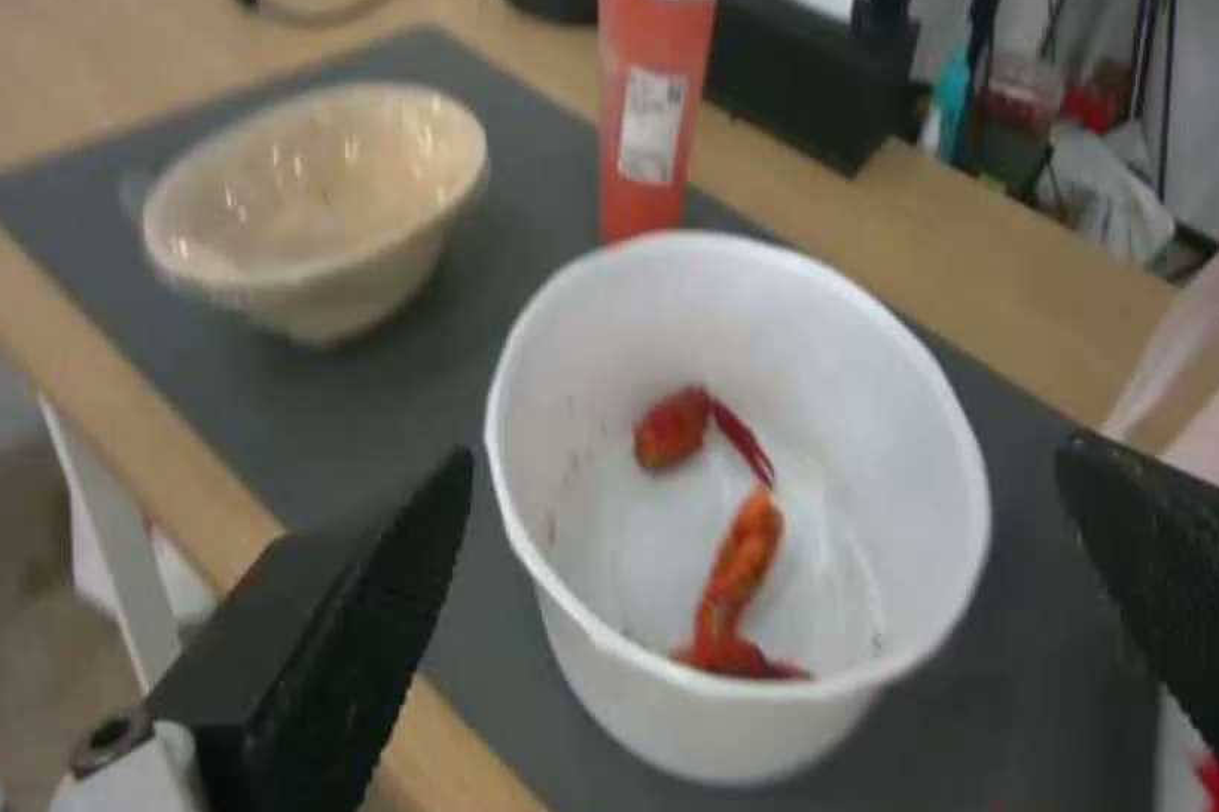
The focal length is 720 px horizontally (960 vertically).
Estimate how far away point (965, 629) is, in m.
0.409
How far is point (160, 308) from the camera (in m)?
0.459
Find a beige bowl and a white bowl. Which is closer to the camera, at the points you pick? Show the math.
Beige bowl: at (308, 214), depth ~ 49.7 cm
White bowl: at (849, 403), depth ~ 43.3 cm
Comparison: 43.3 < 49.7
Answer: white bowl
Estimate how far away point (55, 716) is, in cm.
110.6
